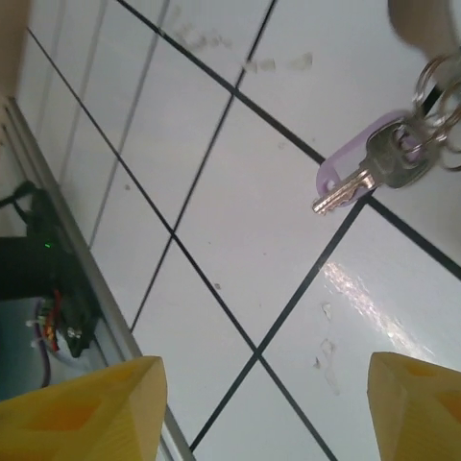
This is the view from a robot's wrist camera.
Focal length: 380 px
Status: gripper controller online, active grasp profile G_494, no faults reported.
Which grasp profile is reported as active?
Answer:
The active grasp profile is G_494.
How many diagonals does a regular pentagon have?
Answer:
A regular pentagon has five diagonals.
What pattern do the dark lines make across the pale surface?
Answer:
a grid of squares
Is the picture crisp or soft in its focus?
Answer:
The picture is rather soft and grainy, with some blurry areas near the edges.
For the fingertips to meet the small silver key at (374,173), what sideways, vertical and forward/back shift is required, in inches? Roughly is fine. Use a full sentence.
Answer:
To touch the small silver key at (374,173), the robot must shift its gripper 2 inches to the right, 1 inch up and 3 inches forward.
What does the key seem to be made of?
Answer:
The key seems to be made of metal.
